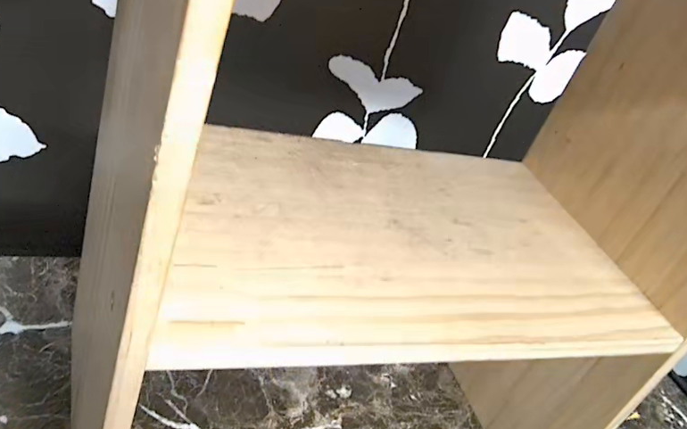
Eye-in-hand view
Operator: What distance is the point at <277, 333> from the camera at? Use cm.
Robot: About 31.4 cm.
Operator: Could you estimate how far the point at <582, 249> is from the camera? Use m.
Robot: About 0.499 m.
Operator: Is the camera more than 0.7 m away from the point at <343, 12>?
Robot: No.
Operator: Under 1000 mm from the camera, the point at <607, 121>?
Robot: Yes.
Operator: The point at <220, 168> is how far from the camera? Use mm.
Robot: About 403 mm.
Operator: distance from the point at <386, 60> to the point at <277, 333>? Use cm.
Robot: About 38.6 cm.
